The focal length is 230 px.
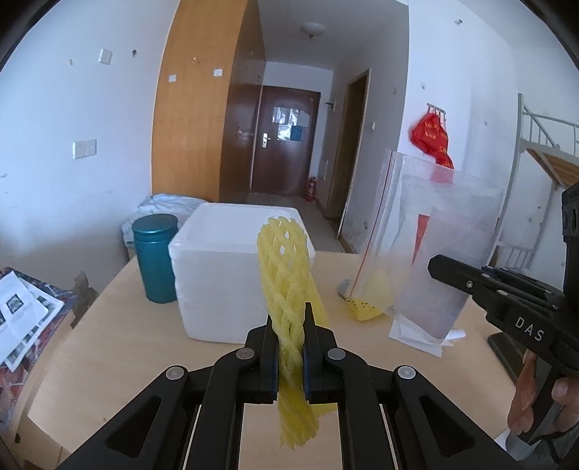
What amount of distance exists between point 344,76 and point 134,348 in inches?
141.64

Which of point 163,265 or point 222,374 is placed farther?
point 163,265

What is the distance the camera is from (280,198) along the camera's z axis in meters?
3.934

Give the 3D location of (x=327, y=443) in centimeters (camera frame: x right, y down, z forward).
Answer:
(4.3, 23.2, 17.2)

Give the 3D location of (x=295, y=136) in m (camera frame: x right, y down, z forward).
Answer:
(0.107, -1.738, 3.741)

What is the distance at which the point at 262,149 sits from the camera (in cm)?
378.9

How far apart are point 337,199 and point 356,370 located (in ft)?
10.141

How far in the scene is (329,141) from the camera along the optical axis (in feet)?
11.030

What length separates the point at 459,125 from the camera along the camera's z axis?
1.346 meters

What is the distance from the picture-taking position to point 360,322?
0.378 metres

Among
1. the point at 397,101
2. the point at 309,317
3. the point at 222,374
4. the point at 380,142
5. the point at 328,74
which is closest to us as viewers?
the point at 222,374

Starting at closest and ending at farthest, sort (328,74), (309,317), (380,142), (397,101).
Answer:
(309,317) → (397,101) → (380,142) → (328,74)

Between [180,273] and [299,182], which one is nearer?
[180,273]

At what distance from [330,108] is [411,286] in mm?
3899

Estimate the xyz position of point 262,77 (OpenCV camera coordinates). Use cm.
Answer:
(-45.1, -273.8, 325.9)

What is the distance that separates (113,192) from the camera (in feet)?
3.454

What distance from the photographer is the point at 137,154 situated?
1239mm

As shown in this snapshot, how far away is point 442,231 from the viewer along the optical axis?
0.135m

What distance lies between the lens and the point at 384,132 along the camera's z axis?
1.636m

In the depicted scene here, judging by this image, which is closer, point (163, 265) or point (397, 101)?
point (163, 265)

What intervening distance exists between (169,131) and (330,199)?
2235 millimetres

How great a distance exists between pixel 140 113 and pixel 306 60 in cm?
303.5

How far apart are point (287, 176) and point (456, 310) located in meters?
4.040
